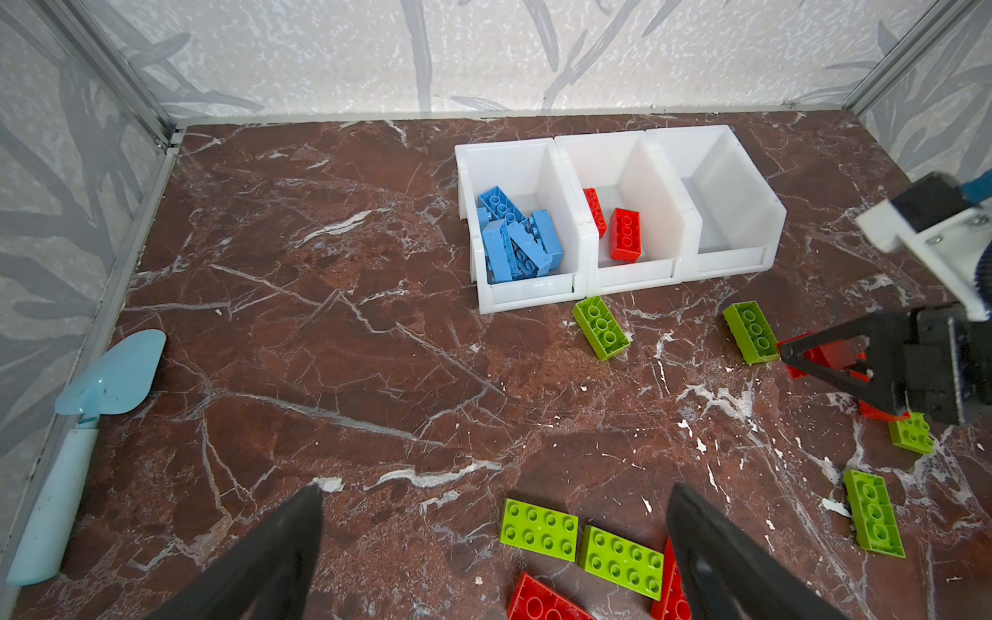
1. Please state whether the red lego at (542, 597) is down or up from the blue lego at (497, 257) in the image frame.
down
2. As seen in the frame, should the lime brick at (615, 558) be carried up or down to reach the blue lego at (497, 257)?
up
